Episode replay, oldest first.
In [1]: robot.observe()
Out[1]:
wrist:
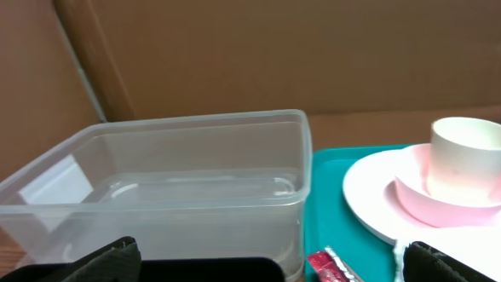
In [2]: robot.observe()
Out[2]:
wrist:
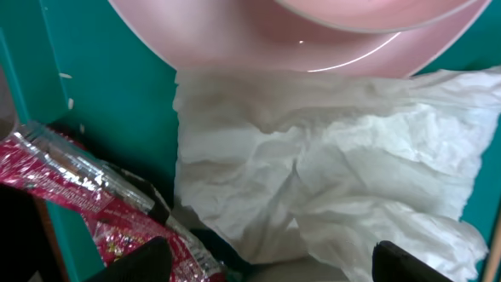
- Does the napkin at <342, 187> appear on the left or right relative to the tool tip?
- Right
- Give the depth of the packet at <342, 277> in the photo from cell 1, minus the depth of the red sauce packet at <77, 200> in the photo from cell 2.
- 100 millimeters
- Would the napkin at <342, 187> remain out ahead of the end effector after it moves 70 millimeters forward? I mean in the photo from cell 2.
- Nope
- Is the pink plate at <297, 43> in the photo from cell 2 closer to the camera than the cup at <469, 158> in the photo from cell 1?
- Yep
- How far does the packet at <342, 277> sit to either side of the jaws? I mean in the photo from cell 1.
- Right by 59 millimeters
